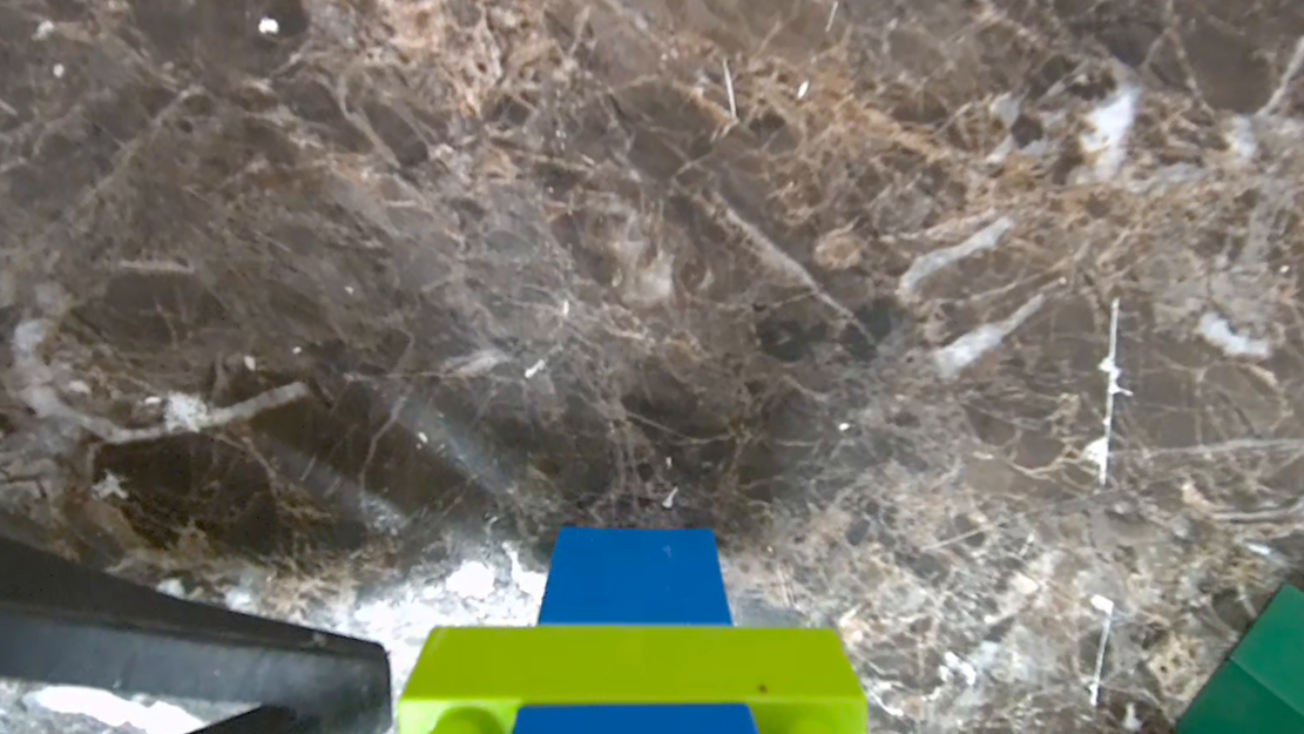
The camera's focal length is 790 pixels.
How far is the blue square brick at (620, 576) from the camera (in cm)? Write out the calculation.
Physical span ≈ 3.0 cm
Endpoints: (547, 576), (721, 576)
Span in pixels = 721 - 547 = 174 px
Depth = focal length × physical span / span in pixels = 790 × 3.0 / 174 = 13.6 cm
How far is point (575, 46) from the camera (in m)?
0.14
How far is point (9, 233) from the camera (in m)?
0.15
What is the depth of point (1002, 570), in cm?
16.6
